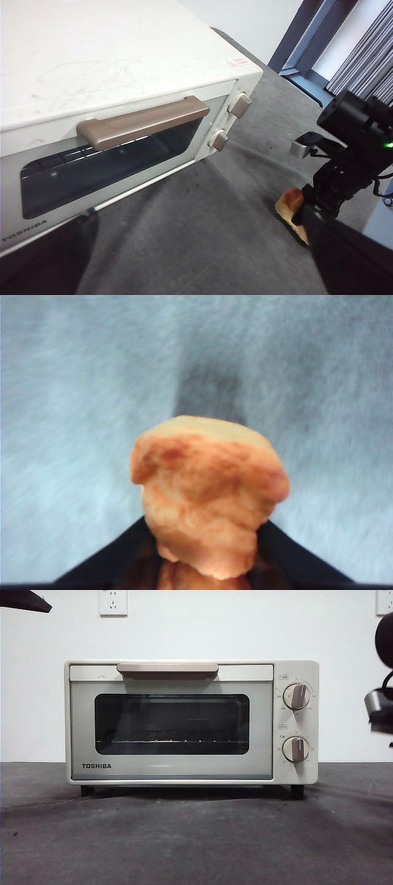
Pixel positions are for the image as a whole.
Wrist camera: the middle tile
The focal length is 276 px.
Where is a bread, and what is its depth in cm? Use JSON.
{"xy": [208, 501], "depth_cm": 7.9}
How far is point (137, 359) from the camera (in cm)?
12.4
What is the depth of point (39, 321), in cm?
12.5
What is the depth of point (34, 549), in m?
0.175
